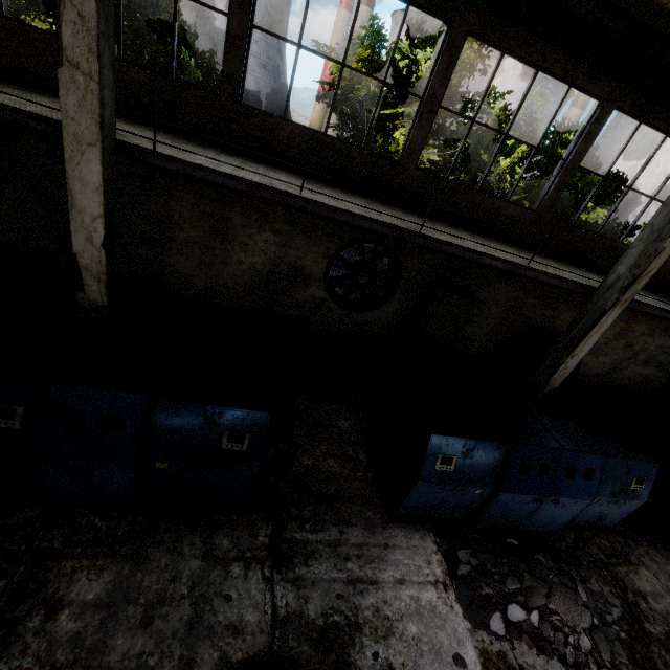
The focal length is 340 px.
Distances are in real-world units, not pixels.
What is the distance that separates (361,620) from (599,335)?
7479mm

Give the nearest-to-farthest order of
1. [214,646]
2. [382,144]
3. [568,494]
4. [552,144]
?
[214,646]
[568,494]
[382,144]
[552,144]

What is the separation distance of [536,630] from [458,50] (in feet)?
33.9

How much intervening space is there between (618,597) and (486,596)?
276 cm

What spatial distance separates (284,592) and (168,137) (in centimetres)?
785

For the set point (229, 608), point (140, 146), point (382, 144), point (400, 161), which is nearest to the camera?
point (229, 608)

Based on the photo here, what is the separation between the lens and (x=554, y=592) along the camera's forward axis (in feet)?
16.7

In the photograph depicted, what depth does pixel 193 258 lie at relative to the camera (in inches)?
335

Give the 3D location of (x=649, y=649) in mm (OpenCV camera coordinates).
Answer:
(4908, 4908, 5227)

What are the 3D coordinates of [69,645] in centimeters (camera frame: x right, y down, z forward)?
(-271, 317, 342)

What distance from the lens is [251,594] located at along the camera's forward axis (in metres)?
4.25

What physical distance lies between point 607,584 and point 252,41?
76185 millimetres

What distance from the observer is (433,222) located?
8.12 m

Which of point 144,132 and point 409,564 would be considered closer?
point 409,564

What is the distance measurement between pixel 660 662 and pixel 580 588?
1.57 meters

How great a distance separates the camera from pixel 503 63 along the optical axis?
62500mm

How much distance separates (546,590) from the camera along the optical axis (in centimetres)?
512

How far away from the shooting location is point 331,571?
4.76 m

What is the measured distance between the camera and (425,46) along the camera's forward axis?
12398mm

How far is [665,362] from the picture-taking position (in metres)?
12.9

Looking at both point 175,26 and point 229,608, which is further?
point 175,26

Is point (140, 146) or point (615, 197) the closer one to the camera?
point (140, 146)

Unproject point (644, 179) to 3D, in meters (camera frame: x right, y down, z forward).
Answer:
(73.01, -36.69, 79.06)
